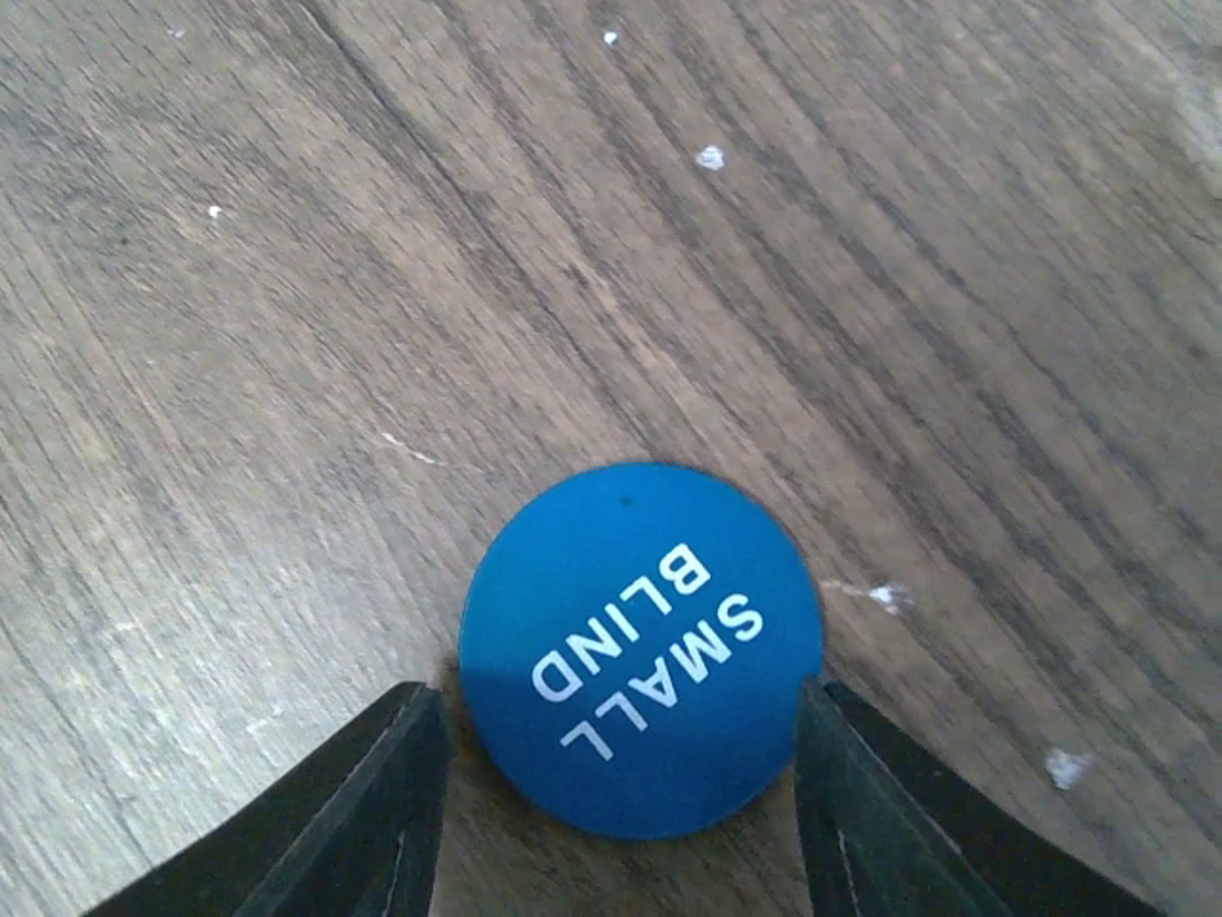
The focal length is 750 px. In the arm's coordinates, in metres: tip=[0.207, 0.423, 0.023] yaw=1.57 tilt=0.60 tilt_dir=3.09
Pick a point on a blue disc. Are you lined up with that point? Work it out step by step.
Blue disc: at (642, 640)
Going straight down, the gripper lands at: (619, 727)
Offset right in the picture ~ 0.003 m
Offset up in the picture ~ 0.011 m
Picture right, in the arm's axes = (cos(yaw), sin(yaw)) = (cos(1.57), sin(1.57)) = (0.001, 1.000)
Picture up, in the arm's axes = (-sin(yaw), cos(yaw)) = (-1.000, 0.001)
Move = offset right * picture right + offset up * picture up = 0.003 * (0.001, 1.000) + 0.011 * (-1.000, 0.001) = (-0.011, 0.003) m
Target = tip + move = (0.207, 0.423) + (-0.011, 0.003) = (0.196, 0.426) m
Length of the move = sqrt((-0.011)**2 + 0.003**2) = 0.011 m
Lined up (within 0.02 m)? 0.011 < 0.02, so yes
